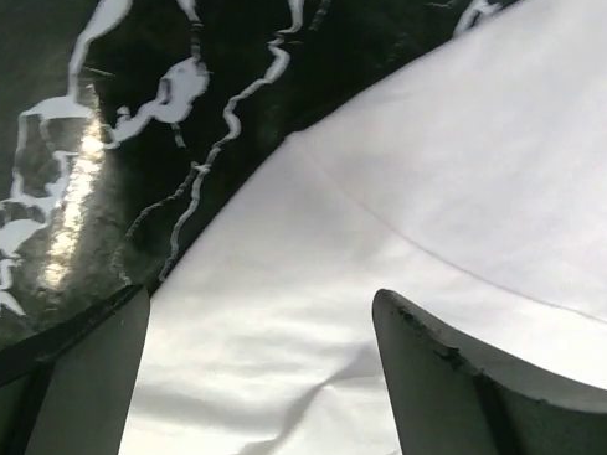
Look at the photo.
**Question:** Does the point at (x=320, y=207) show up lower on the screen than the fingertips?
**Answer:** no

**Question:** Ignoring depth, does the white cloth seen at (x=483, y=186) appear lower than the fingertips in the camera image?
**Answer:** no

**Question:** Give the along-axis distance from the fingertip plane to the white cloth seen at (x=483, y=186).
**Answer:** around 3.8 cm

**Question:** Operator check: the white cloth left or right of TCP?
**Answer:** right

